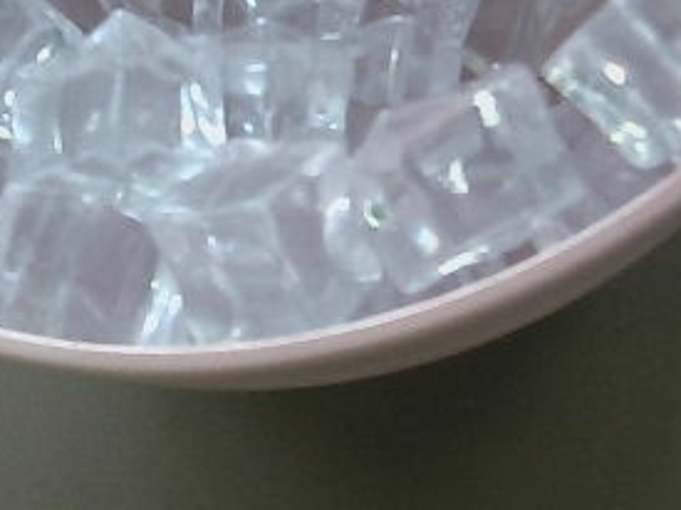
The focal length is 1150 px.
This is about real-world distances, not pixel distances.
Between pixel column 659, row 469 and pixel column 149, row 273, the distance is 4 inches.
When pixel column 320, row 105 and pixel column 375, row 432 are compared by camera distance, the farther is pixel column 375, row 432.
The distance between the lens and pixel column 659, row 469 is 9 inches.
The estimated depth of pixel column 355, row 479 from the camera is 9 inches.
Along the camera's viewing axis, pixel column 558, row 461 is 9 inches out.
The camera's distance to pixel column 149, row 273 comes out to 6 inches.
